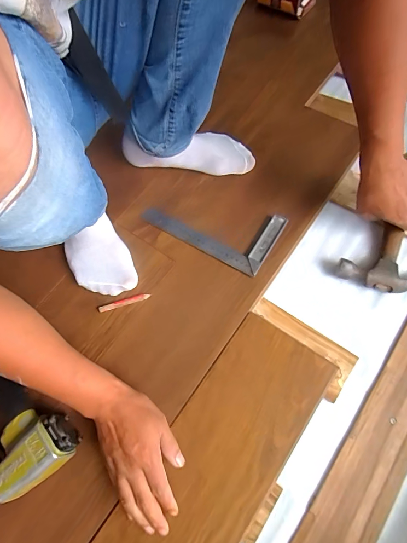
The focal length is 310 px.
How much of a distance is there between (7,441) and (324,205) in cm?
62.9

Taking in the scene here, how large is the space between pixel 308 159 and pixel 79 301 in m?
0.51

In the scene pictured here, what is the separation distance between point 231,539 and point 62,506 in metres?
0.23

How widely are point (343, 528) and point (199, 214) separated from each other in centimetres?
51.9

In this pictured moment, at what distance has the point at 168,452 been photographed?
0.42 m

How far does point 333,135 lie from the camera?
2.078 ft

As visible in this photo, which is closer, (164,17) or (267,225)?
(164,17)

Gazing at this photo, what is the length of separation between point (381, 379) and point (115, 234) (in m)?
0.49

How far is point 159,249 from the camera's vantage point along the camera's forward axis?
572 millimetres

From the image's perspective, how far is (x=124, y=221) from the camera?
597 millimetres

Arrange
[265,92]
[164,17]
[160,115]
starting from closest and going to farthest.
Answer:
[164,17] → [160,115] → [265,92]

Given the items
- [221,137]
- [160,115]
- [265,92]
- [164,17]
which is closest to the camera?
[164,17]

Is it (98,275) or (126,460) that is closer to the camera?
(126,460)

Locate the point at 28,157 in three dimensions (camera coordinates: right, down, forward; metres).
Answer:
(-0.111, -0.072, 0.199)

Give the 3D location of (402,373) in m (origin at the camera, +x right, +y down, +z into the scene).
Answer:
(0.300, 0.153, 0.473)

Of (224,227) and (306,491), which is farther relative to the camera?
(224,227)

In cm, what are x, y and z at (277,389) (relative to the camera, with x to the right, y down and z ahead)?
(10.8, 17.2, 45.9)

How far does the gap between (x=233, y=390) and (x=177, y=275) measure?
20.6cm

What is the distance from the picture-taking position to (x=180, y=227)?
590mm

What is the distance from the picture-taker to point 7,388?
475 millimetres

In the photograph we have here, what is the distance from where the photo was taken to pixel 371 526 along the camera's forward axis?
40.4cm

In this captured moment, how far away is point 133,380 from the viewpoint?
464 mm

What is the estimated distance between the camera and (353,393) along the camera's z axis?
0.47m
